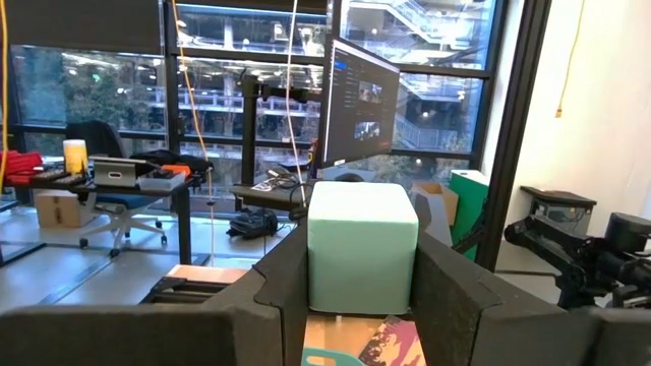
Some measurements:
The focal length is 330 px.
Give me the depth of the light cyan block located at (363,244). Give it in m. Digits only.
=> 0.09
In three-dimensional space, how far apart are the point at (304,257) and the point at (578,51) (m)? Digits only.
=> 3.32
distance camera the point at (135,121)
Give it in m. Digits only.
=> 3.39
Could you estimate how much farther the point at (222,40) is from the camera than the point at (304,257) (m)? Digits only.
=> 3.18
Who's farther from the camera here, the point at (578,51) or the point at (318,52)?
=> point at (318,52)
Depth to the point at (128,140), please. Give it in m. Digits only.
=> 3.42
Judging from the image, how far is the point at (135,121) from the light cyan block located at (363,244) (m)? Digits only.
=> 3.93
